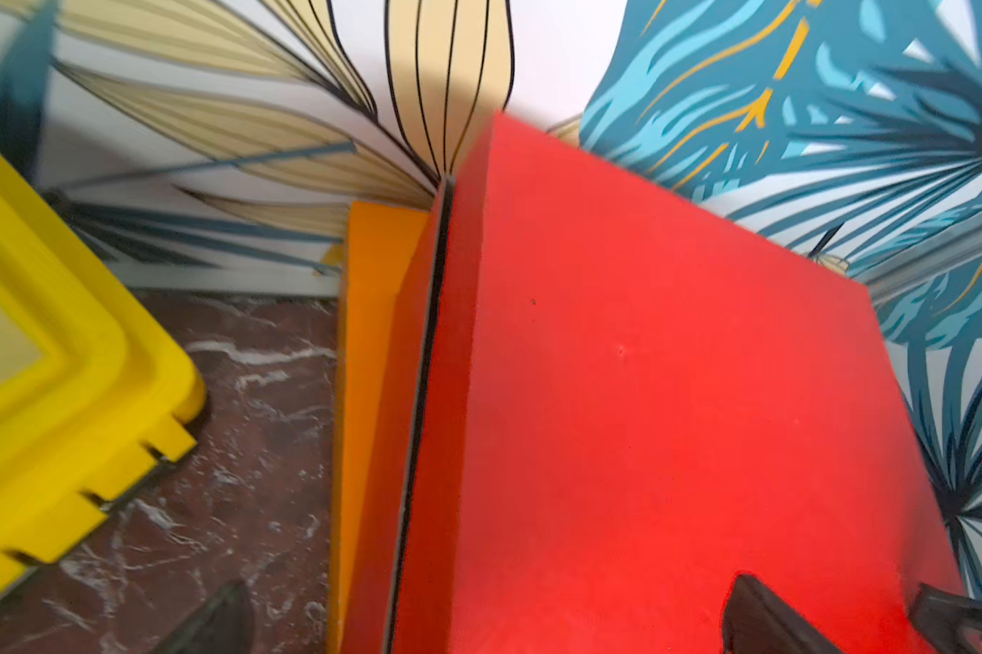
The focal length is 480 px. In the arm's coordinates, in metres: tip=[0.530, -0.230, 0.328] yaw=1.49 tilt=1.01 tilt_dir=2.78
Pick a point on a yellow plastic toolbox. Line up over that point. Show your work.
Yellow plastic toolbox: at (3, 390)
Spot straight below the gripper: (430, 595)
Offset right in the picture ≈ -0.143 m
Offset up in the picture ≈ 0.065 m
Picture right, in the arm's axes = (cos(yaw), sin(yaw)) = (cos(1.49), sin(1.49)) = (0.081, 0.997)
Picture up, in the arm's axes = (-sin(yaw), cos(yaw)) = (-0.997, 0.081)
Move = offset right × picture right + offset up × picture up = -0.143 × (0.081, 0.997) + 0.065 × (-0.997, 0.081) = (-0.076, -0.137) m
Goal = tip + move = (0.530, -0.230) + (-0.076, -0.137) = (0.454, -0.367) m
Length of the move = √((-0.076)² + (-0.137)²) = 0.157 m
Lined up before the move (within 0.02 m)? 0.157 ≥ 0.02, so no
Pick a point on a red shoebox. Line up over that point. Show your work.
Red shoebox: at (645, 432)
Spot straight below the gripper: (430, 595)
Offset right in the picture ≈ 0.074 m
Offset up in the picture ≈ 0.048 m
Picture right, in the arm's axes = (cos(yaw), sin(yaw)) = (cos(1.49), sin(1.49)) = (0.081, 0.997)
Picture up, in the arm's axes = (-sin(yaw), cos(yaw)) = (-0.997, 0.081)
Move = offset right × picture right + offset up × picture up = 0.074 × (0.081, 0.997) + 0.048 × (-0.997, 0.081) = (-0.042, 0.078) m
Goal = tip + move = (0.530, -0.230) + (-0.042, 0.078) = (0.488, -0.152) m
Length of the move = √((-0.042)² + 0.078²) = 0.089 m
Lined up before the move (within 0.02 m)? 0.089 ≥ 0.02, so no
